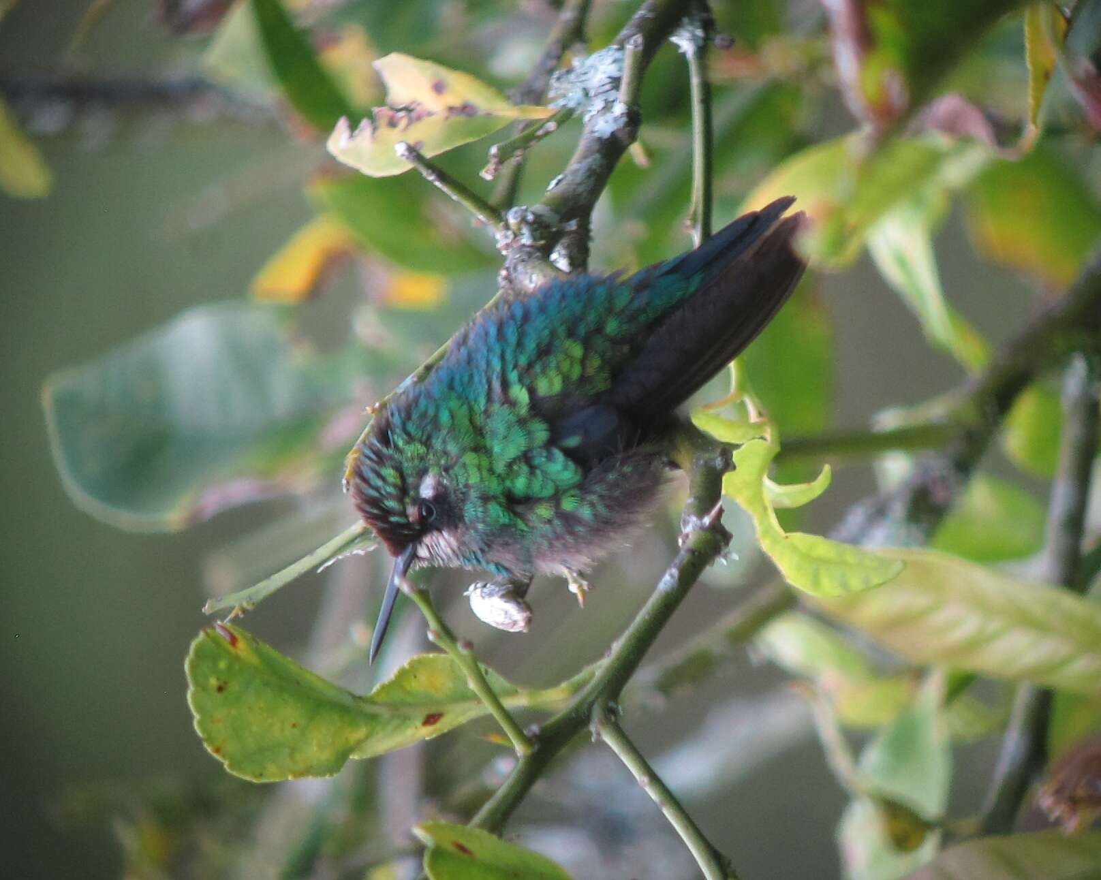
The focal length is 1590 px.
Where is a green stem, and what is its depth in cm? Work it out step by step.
Pixel: (636, 633)
Edges: (497, 831), (725, 458)
Size in the image = sqrt((725 - 497)^2 + (831 - 458)^2) = 437 px
Physical size ≈ 4.9 cm
Depth = focal length * physical size / size in the image = 1590 * 4.9 / 437 = 17.8 cm
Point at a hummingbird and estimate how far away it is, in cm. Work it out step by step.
Pixel: (563, 411)
Edges: (371, 642), (800, 220)
Size in the image = sqrt((800 - 371)^2 + (642 - 220)^2) = 602 px
Physical size ≈ 8.4 cm
Depth = focal length * physical size / size in the image = 1590 * 8.4 / 602 = 22.2 cm
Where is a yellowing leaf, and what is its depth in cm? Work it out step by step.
Pixel: (323, 713)
Edges: (191, 706), (567, 697)
Size in the image = sqrt((567 - 191)^2 + (706 - 697)^2) = 376 px
Physical size ≈ 4.4 cm
Depth = focal length * physical size / size in the image = 1590 * 4.4 / 376 = 18.6 cm
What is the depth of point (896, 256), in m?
0.290
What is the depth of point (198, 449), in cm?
29.5
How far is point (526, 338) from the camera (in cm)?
22.3
